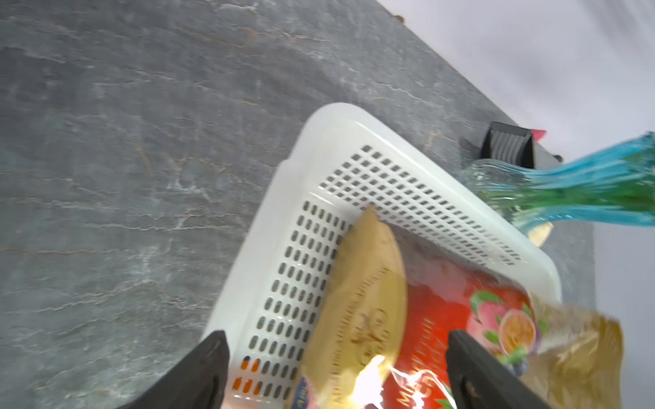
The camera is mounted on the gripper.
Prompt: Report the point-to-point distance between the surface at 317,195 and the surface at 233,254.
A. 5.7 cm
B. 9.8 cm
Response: B

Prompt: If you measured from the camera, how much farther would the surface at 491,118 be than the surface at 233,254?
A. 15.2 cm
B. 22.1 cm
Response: B

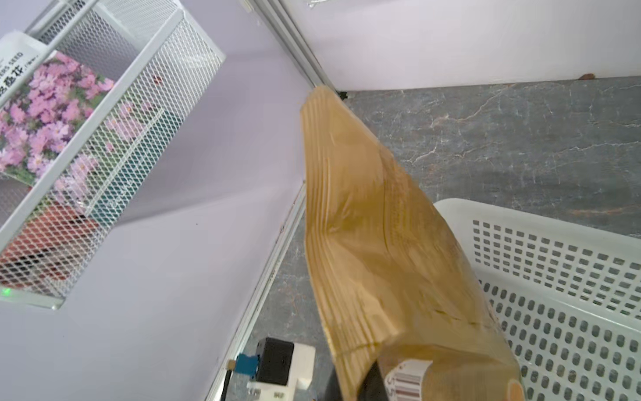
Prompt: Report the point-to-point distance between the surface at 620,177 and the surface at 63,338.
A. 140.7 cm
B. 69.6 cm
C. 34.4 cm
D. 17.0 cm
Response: B

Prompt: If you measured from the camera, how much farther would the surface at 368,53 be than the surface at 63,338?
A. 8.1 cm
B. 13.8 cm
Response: B

